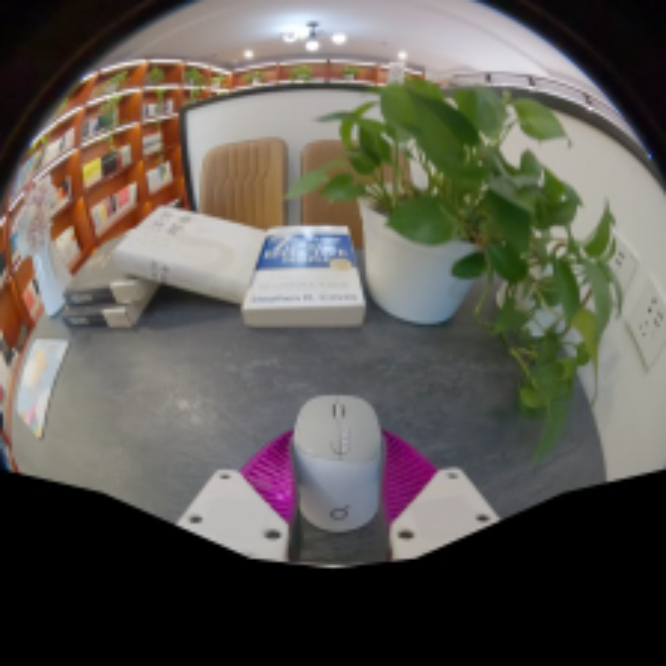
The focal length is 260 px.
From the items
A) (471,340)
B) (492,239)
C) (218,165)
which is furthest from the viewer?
(218,165)

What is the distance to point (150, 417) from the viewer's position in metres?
0.210

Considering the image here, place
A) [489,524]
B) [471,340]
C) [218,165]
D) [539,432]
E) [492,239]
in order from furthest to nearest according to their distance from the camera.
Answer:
1. [218,165]
2. [471,340]
3. [539,432]
4. [492,239]
5. [489,524]

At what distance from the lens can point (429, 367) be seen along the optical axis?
271 millimetres

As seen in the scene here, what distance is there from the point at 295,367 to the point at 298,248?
0.622 ft

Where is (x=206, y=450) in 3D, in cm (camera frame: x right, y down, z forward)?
(-11.5, 10.7, 19.7)

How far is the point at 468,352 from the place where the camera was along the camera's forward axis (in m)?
0.286

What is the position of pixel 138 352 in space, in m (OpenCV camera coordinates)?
(-0.253, 0.026, 0.265)

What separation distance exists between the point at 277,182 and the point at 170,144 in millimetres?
2268

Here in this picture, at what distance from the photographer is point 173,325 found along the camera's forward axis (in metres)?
0.299

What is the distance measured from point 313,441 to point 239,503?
51 mm

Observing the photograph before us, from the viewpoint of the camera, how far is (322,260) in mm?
347

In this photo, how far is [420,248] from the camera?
22.9 cm

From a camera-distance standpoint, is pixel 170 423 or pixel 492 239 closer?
pixel 492 239

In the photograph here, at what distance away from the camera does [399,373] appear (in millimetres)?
265

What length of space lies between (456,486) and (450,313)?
26.2cm

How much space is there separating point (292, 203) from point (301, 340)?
107.8 cm

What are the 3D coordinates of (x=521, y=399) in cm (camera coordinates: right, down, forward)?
(21.6, 7.8, 23.2)

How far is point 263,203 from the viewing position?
3.430ft

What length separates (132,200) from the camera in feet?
4.999

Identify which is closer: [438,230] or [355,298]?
[438,230]

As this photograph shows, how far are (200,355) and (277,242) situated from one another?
0.687 ft

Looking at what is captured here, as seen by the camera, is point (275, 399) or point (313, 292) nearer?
point (275, 399)
